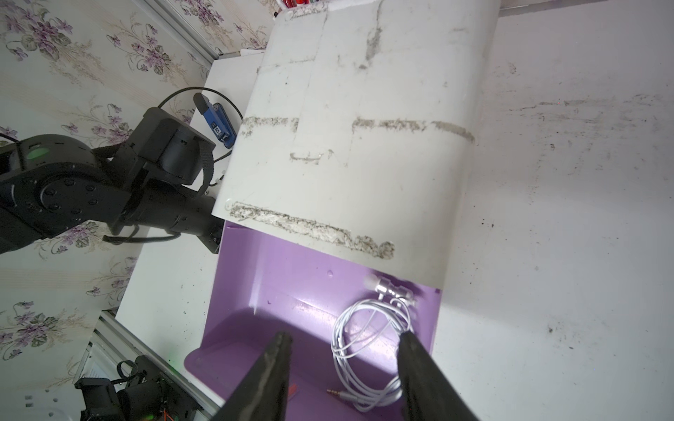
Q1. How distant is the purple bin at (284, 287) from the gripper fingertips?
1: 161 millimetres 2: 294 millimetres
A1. 1

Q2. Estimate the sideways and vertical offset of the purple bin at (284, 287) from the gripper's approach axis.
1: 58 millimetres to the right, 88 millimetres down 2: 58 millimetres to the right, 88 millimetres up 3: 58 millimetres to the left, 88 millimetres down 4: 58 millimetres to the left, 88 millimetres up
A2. 3

